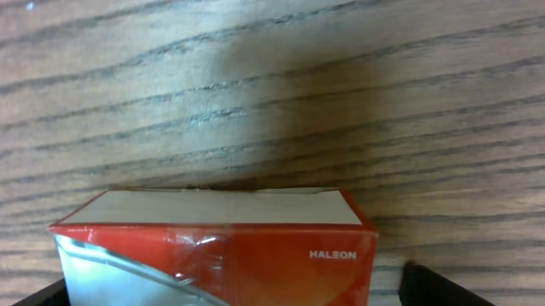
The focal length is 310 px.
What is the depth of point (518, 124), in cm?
8.1
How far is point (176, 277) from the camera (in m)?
0.067
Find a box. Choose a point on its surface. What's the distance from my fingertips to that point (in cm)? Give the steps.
Where the fingertips would meet: pixel (250, 283), depth ≈ 9.5 cm
Box: pixel (197, 266), depth ≈ 6.6 cm
Forward = object depth - fingertip depth = 6.6 - 9.5 = -2.9 cm
Right of the fingertips ≈ -1.1 cm
Down from the fingertips ≈ -1.4 cm
Distance = sqrt(forward^2 + right^2 + down^2) = sqrt((-2.9)^2 + (-1.1)^2 + (-1.4)^2) = 3.4 cm
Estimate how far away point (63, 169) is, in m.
0.094
